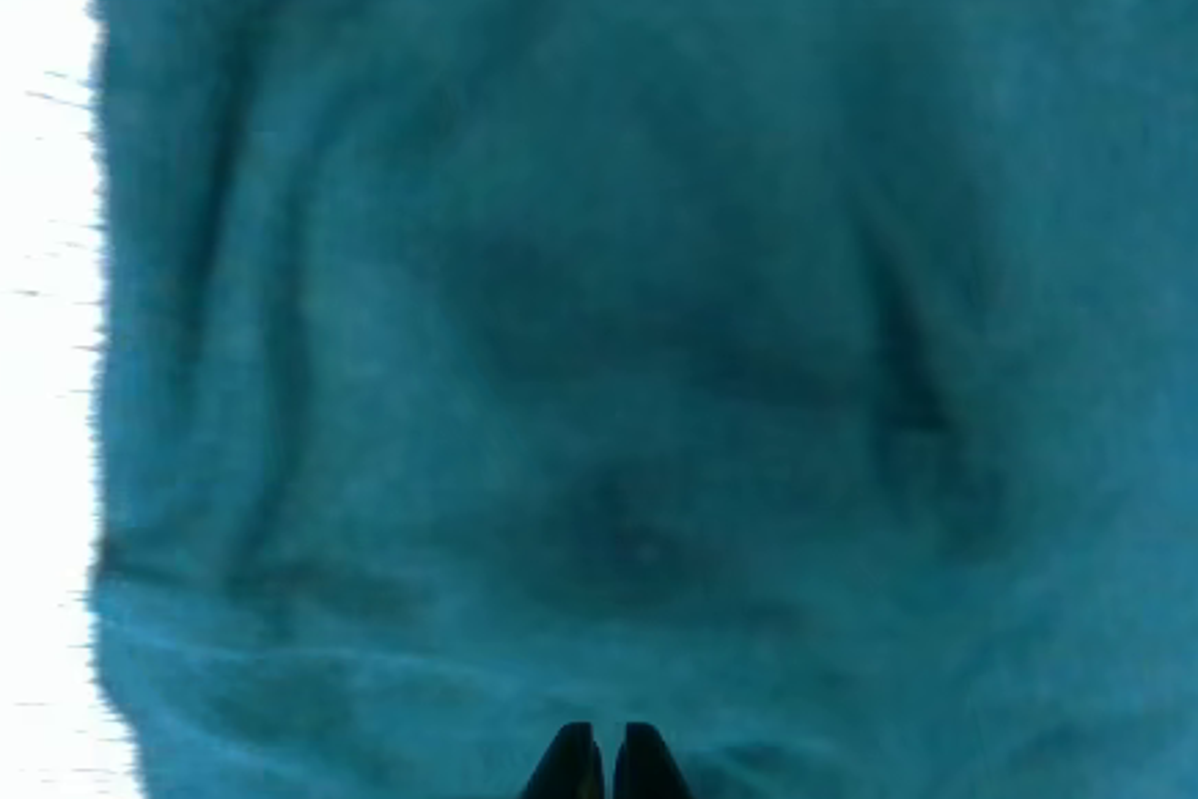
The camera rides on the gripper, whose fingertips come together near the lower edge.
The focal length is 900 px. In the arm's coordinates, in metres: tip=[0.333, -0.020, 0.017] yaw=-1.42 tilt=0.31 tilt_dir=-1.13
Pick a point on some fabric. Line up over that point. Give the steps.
Fabric: at (800, 350)
Where the gripper would land: (540, 613)
Gap right in the picture ≈ 0.037 m
Gap up in the picture ≈ 0.035 m
Picture right, in the arm's axes = (cos(yaw), sin(yaw)) = (cos(-1.42), sin(-1.42)) = (0.150, -0.989)
Picture up, in the arm's axes = (-sin(yaw), cos(yaw)) = (0.989, 0.150)
Move = gap right × picture right + gap up × picture up = 0.037 × (0.150, -0.989) + 0.035 × (0.989, 0.150) = (0.040, -0.031) m
New position = tip + move = (0.333, -0.020) + (0.040, -0.031) = (0.373, -0.051) m
Length of the move = √(0.040² + (-0.031)²) = 0.051 m
Lined up already (within 0.02 m)? 0.051 ≥ 0.02, so no
